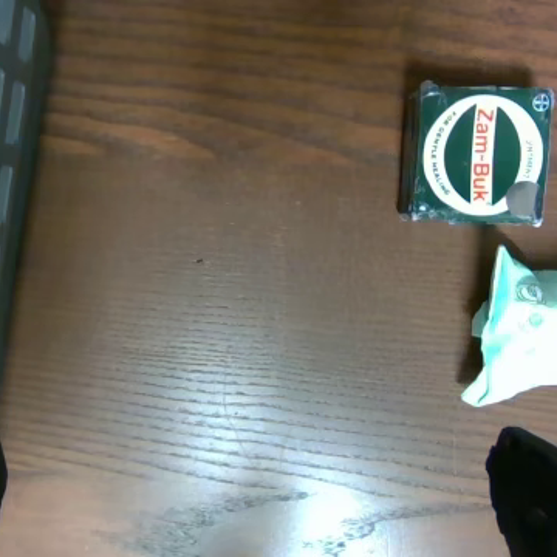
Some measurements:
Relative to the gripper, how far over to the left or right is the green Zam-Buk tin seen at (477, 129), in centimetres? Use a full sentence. Taken left-right from the claw, the green Zam-Buk tin seen at (477, 129) is located 10.9 cm to the right.
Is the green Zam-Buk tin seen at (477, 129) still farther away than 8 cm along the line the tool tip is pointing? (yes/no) yes
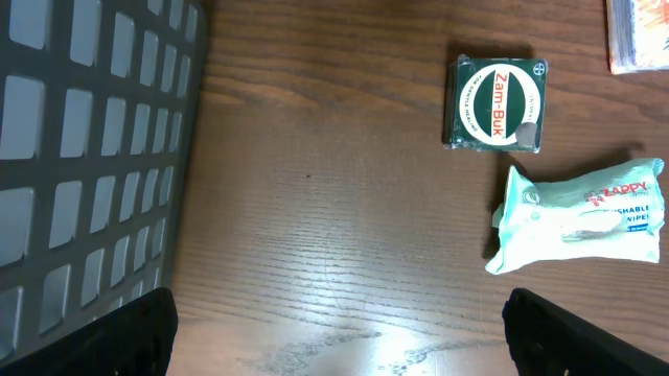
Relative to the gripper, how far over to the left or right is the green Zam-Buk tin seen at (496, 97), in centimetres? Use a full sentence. Taken left-right from the claw, the green Zam-Buk tin seen at (496, 97) is located 11.0 cm to the right.
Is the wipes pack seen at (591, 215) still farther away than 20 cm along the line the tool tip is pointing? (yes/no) no
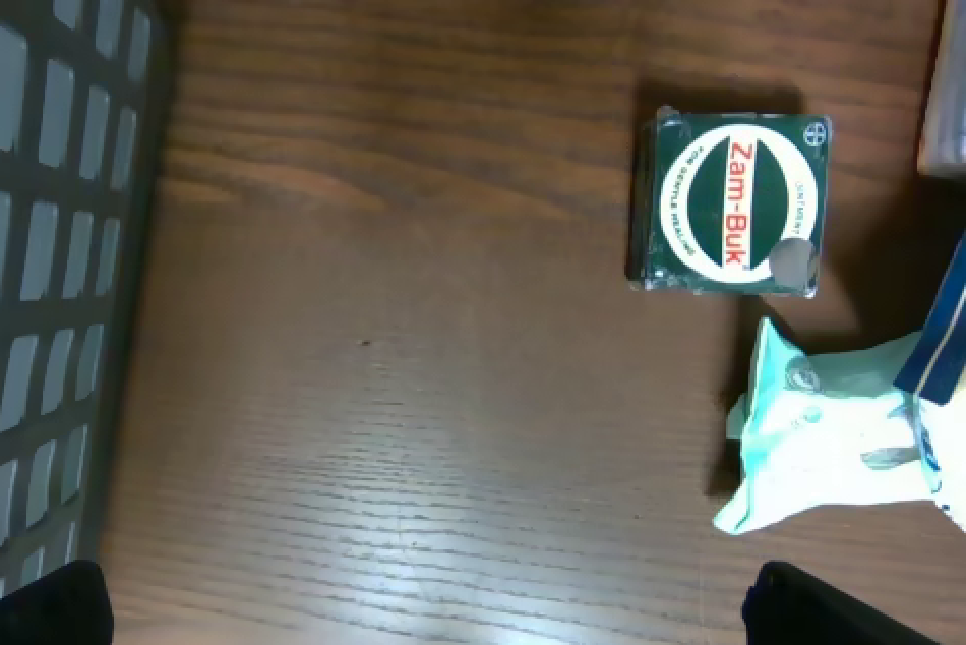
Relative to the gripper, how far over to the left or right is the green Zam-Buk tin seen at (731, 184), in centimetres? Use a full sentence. Taken left-right from the claw, the green Zam-Buk tin seen at (731, 184) is located 11.0 cm to the right.
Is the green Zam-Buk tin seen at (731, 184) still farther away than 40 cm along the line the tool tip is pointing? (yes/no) no
